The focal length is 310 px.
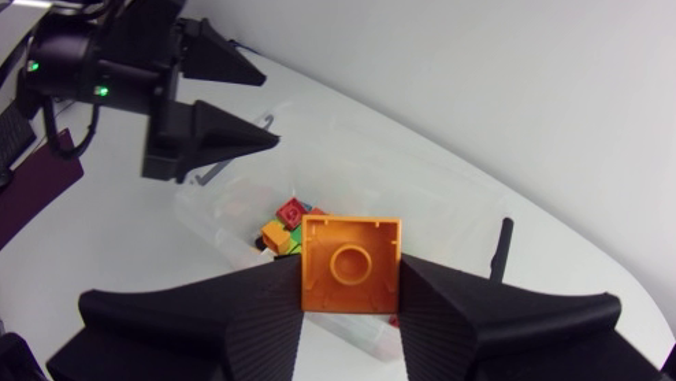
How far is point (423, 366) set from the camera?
0.070 m

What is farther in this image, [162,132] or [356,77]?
[356,77]

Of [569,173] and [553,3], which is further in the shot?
[569,173]

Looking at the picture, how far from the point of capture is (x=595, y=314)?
0.123 ft

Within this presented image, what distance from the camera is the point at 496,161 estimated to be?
1.785 feet

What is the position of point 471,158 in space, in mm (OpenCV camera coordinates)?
(267, -63, 582)

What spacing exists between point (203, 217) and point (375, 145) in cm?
18.8

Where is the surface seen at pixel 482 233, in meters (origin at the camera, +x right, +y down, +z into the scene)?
(0.154, 0.047, 0.307)

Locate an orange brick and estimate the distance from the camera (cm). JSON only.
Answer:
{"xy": [349, 263], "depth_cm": 10.5}

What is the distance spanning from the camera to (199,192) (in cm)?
28.2

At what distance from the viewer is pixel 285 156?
394 millimetres

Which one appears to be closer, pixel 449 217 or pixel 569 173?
pixel 449 217

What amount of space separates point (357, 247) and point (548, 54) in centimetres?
46.6

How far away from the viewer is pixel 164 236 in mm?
420

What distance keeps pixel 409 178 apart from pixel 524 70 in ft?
0.969

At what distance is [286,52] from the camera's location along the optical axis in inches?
29.82

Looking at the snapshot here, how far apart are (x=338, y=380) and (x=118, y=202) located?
453mm

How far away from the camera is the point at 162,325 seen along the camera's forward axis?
0.041 meters
